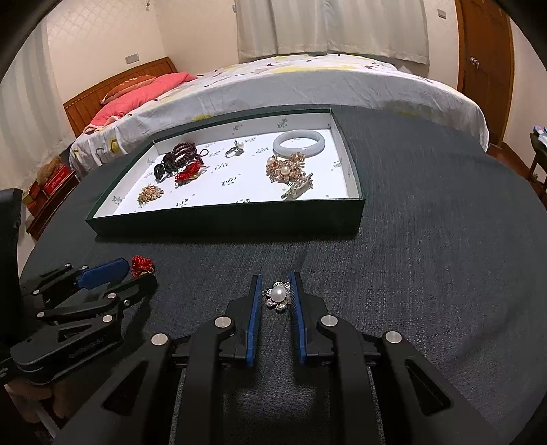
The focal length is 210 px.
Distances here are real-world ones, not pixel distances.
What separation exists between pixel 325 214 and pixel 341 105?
0.400 m

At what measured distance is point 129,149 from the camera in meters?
0.686

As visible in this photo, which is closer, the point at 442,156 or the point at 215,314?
the point at 215,314

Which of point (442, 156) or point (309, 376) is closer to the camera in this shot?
point (309, 376)

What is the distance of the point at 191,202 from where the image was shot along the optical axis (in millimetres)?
221

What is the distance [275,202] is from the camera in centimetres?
14.4

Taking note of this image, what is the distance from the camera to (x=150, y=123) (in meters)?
0.601

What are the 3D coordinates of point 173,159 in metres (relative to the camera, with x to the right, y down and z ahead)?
(-0.159, -0.109, 0.283)

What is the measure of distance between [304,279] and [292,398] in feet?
0.266

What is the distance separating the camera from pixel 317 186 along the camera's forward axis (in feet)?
0.666

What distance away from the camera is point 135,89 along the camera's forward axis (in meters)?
0.966

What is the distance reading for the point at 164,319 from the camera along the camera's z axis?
0.442ft

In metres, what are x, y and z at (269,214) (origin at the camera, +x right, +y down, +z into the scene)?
(-0.005, -0.011, 0.154)

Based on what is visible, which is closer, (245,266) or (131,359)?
(131,359)

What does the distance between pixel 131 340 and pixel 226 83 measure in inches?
24.46

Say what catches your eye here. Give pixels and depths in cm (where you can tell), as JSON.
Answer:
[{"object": "white-lined tray", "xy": [222, 223], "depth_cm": 16.8}, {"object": "red cord", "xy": [142, 264]}, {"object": "pearl flower brooch", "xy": [279, 296], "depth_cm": 13.0}]

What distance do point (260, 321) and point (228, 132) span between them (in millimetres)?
294

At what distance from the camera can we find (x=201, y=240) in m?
0.182
